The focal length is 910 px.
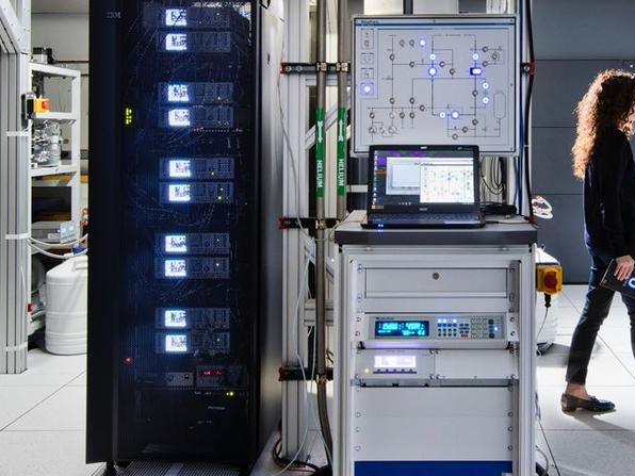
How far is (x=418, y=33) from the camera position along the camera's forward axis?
2.91 metres

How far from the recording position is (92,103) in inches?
126

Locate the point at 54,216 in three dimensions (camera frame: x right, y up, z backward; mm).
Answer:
(-1847, 157, -6800)

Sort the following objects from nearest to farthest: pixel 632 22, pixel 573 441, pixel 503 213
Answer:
1. pixel 503 213
2. pixel 573 441
3. pixel 632 22

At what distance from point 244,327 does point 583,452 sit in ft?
4.48

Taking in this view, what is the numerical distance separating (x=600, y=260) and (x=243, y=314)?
4.99 ft

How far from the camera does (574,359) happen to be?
3.92 m

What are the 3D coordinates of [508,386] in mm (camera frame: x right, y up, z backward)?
(513, -396, -2396)

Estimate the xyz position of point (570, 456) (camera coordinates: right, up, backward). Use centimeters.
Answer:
(95, -82, -334)

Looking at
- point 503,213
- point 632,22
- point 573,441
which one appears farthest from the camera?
point 632,22

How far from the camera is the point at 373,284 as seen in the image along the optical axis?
8.05 feet

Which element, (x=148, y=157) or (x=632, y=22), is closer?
(x=148, y=157)

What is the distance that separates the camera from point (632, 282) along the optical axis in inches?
141

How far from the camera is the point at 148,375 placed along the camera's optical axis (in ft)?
10.6

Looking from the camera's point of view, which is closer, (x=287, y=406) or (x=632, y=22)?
(x=287, y=406)

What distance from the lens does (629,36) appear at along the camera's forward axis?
7.83 meters

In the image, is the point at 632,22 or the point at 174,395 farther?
the point at 632,22

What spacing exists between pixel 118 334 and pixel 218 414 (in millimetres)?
439

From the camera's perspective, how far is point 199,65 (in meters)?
3.15

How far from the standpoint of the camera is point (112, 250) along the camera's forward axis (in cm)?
323

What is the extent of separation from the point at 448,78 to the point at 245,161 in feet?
2.46

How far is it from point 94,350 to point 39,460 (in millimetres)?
565

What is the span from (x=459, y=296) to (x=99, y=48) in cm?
157
